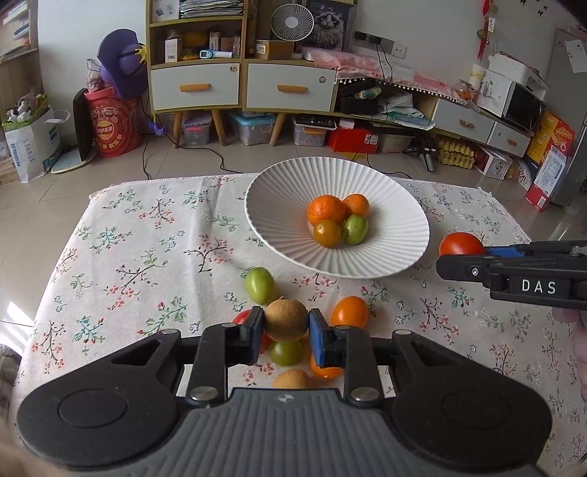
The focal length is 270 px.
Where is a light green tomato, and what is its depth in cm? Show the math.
Pixel: (355, 227)
Edge pixels: (349, 244), (359, 215)
Size in the image = sqrt((359 - 349)**2 + (244 - 215)**2) = 31 px
Real size ~ 3.2 cm
Distance from the camera = focal length * real size / size in the image = 270 * 3.2 / 31 = 27.9 cm
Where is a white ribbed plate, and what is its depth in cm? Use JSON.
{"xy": [280, 194], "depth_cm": 32.2}
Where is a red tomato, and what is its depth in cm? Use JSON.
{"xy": [459, 242], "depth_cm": 17.1}
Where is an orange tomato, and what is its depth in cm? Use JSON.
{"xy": [351, 312], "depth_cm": 22.3}
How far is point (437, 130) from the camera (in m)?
1.141
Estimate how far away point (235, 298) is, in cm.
25.1
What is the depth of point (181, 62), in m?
0.807
